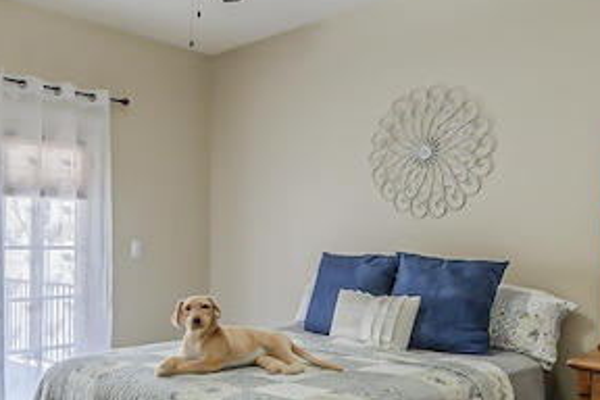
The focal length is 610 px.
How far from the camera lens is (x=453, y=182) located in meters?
3.55

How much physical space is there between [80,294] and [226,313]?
122cm

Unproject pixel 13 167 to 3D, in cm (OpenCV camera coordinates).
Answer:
(-171, -19, 346)

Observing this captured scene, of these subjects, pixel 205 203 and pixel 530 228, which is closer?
pixel 530 228

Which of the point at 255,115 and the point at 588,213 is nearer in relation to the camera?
the point at 588,213

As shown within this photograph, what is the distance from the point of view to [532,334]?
2.88 meters

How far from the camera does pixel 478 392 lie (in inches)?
89.4

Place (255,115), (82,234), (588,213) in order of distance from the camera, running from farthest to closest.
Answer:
(255,115)
(82,234)
(588,213)

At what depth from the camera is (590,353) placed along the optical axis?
9.36ft

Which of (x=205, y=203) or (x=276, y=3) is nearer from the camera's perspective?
(x=276, y=3)

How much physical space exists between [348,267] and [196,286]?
170cm

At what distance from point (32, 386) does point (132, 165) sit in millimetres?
1638

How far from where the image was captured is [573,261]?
313 cm

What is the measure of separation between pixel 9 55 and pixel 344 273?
7.80 ft

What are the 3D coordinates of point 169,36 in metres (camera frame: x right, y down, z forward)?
(-0.94, -1.15, 4.37)

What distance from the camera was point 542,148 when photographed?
3276mm

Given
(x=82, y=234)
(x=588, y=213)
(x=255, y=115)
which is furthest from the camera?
(x=255, y=115)

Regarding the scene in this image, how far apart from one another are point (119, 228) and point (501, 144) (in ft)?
8.00

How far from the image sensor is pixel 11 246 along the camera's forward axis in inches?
135

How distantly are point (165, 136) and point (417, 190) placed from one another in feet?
6.23

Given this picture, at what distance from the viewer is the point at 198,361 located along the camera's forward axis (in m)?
2.14

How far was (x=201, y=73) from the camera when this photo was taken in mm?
4797

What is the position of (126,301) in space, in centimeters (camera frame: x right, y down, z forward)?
(-123, 71, 409)
